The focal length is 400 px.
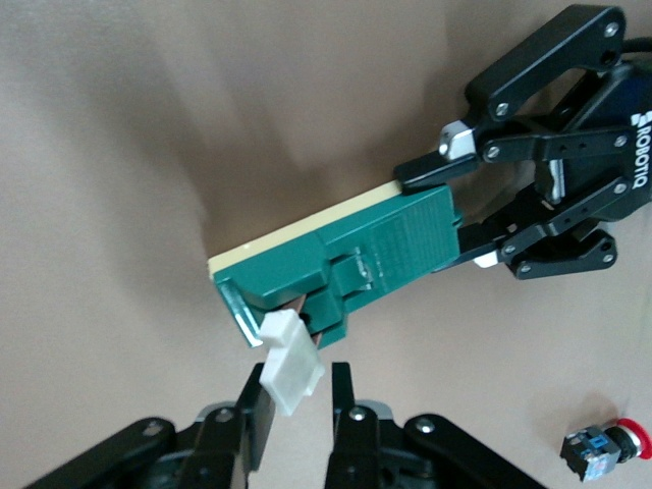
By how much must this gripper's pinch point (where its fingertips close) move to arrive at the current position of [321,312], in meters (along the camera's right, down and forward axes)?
(0.008, -0.031, 0.006)

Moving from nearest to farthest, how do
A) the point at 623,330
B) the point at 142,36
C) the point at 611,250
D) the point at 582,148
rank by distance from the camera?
the point at 142,36, the point at 582,148, the point at 611,250, the point at 623,330

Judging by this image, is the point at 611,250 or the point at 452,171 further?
the point at 611,250

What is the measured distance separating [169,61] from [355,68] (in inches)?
3.07

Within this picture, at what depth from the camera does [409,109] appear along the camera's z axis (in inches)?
7.59

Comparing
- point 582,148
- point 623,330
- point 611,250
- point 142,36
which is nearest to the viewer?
point 142,36

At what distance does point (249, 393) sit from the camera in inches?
5.26

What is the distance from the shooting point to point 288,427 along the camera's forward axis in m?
0.260

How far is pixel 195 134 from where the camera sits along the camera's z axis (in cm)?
16.7

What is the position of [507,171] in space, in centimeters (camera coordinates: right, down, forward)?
(10.4, -4.3, 22.8)

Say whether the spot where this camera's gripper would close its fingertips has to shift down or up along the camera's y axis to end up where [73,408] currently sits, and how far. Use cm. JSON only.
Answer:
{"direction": "down", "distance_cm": 2.5}

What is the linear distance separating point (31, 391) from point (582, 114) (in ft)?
0.961

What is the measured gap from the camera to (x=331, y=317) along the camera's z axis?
17.2 centimetres

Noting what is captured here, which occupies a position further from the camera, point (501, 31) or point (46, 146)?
point (501, 31)

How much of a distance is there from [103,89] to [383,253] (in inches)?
5.31

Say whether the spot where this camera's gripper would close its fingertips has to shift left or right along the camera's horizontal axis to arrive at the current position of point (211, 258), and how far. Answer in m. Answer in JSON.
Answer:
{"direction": "left", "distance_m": 0.046}

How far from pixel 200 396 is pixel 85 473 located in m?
0.138

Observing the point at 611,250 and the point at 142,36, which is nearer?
the point at 142,36

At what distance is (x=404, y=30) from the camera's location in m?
0.176

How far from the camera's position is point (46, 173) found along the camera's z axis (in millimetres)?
157

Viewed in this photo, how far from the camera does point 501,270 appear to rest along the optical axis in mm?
260

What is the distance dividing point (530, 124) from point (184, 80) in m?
0.157

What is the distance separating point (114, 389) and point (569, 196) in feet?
0.839

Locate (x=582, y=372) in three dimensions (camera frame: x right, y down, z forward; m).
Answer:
(0.225, 0.112, 0.347)

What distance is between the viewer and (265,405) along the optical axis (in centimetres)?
14.1

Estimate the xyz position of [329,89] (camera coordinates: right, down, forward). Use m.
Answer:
(0.001, -0.070, 0.177)

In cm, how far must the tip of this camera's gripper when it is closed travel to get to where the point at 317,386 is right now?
9.3
